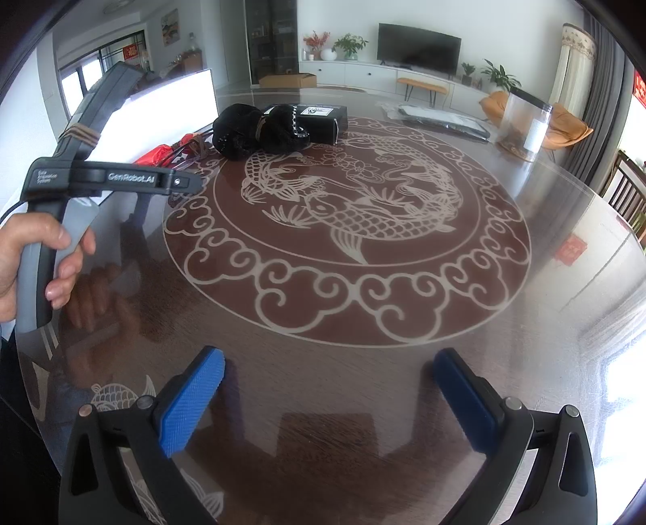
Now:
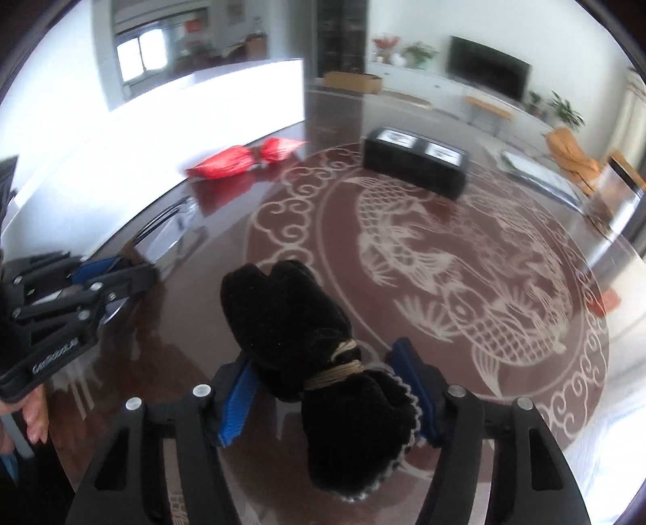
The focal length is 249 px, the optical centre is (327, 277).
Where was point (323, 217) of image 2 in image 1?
[219, 175]
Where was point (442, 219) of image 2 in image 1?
[315, 157]
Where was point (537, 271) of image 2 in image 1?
[414, 177]
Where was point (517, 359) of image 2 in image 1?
[385, 235]
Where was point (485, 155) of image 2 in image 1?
[382, 112]
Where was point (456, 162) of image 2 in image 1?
[327, 114]
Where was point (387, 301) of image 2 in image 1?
[257, 212]
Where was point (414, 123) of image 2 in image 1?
[315, 101]
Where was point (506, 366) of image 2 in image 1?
[371, 241]
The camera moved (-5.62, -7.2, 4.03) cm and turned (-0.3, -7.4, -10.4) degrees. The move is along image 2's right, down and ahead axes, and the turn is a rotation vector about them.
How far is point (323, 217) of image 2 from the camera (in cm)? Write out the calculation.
In image 1: (219, 175)
Lens distortion: too large to triangulate
Estimated depth ≈ 18.7 cm
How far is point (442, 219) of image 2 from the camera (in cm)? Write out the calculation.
In image 1: (315, 157)
Lens distortion: too large to triangulate
Estimated depth ≈ 18.9 cm
